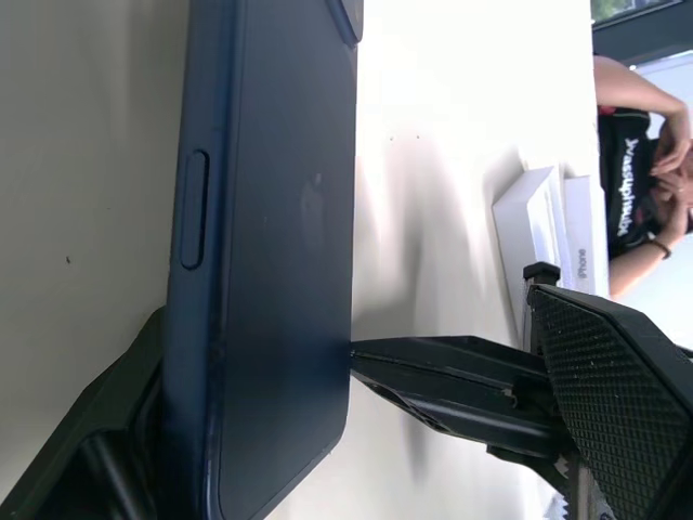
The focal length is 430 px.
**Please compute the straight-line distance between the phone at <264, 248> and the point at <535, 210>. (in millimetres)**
244 millimetres.

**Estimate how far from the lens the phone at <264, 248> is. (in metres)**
0.073 metres.

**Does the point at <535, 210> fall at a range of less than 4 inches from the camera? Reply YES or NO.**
NO.

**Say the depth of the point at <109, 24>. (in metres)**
0.086 metres.

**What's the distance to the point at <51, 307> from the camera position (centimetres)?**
7.8 centimetres.

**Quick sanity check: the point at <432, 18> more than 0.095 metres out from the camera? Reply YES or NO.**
YES.

